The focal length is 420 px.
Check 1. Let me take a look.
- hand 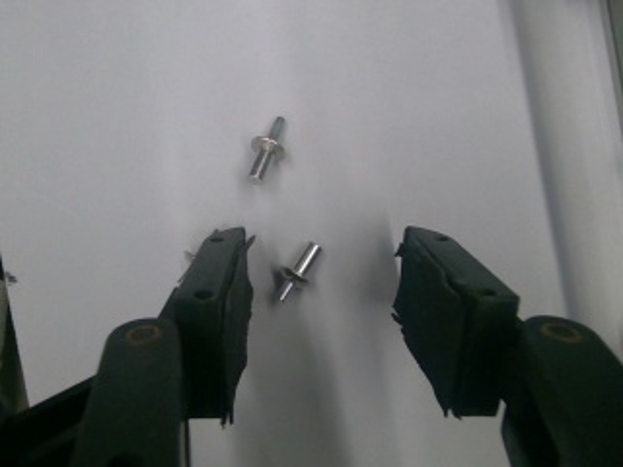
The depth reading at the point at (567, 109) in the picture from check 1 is 12cm.
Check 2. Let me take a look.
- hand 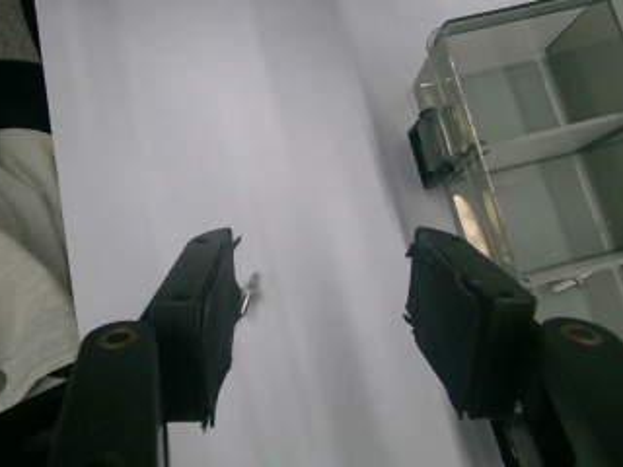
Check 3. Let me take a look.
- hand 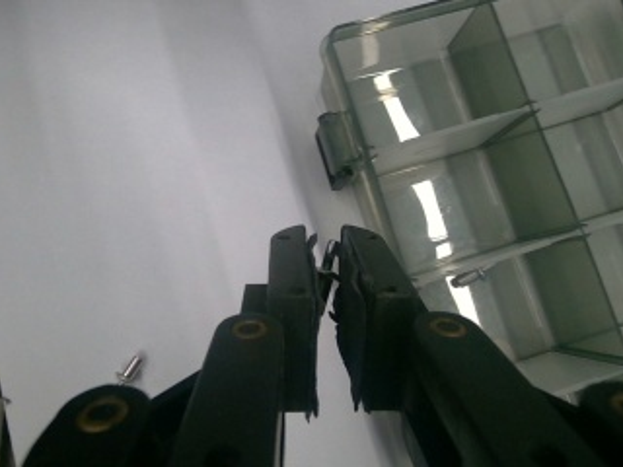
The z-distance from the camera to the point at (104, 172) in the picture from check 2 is 18cm.
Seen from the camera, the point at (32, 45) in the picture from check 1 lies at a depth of 11cm.
